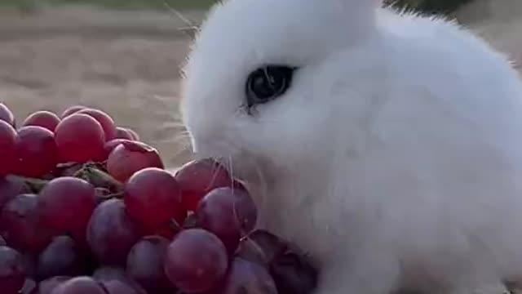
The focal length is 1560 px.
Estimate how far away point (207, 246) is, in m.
0.491
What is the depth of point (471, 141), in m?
0.553
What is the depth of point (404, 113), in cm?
54.9
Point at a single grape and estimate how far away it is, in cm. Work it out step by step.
Pixel: (112, 233)
Opposite edges: (111, 199), (113, 265)
Size in pixels = √((113 − 111)² + (265 − 199)²) = 66 px
Real size ≈ 2.1 cm
Distance = focal length × real size / size in pixels = 1560 × 2.1 / 66 = 49.6 cm
